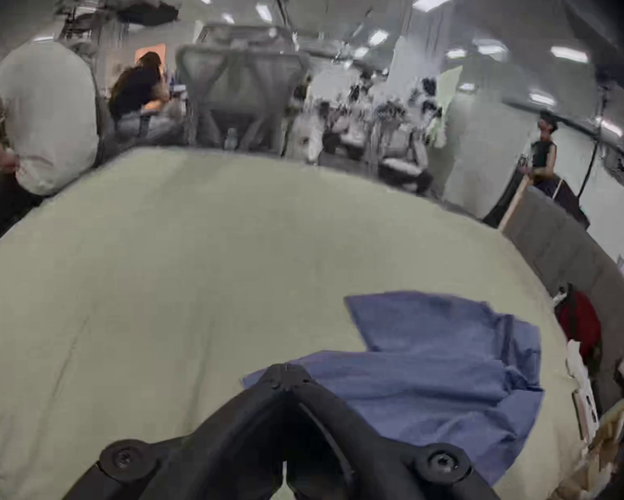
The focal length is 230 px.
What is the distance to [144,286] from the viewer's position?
10.10 inches

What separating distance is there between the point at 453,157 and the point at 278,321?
10.849 feet

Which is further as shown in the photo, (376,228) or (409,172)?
(409,172)

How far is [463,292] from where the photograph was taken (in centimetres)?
45.1

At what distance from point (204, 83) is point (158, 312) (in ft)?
2.915

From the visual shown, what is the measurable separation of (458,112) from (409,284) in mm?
3468

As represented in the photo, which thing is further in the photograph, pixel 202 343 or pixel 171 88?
pixel 171 88

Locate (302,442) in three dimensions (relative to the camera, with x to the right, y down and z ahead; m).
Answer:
(-0.001, 0.080, 0.072)

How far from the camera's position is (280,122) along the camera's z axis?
0.930 metres

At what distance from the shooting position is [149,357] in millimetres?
186

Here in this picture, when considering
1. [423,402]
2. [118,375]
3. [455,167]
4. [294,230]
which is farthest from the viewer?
[455,167]

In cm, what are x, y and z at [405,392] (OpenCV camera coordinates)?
(12.0, 16.9, 23.0)

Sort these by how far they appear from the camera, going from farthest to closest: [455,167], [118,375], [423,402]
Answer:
[455,167] → [423,402] → [118,375]

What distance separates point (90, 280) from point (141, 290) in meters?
0.099

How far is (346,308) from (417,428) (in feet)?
0.632

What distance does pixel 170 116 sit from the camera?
1.176 meters

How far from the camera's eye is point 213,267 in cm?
32.2

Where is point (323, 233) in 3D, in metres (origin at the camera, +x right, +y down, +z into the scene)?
(0.024, -0.034, 0.479)

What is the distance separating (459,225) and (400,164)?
206.0cm

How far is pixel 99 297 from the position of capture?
216mm

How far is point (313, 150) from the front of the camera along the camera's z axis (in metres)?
3.281

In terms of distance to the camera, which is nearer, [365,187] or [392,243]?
[392,243]

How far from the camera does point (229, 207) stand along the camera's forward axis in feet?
1.561
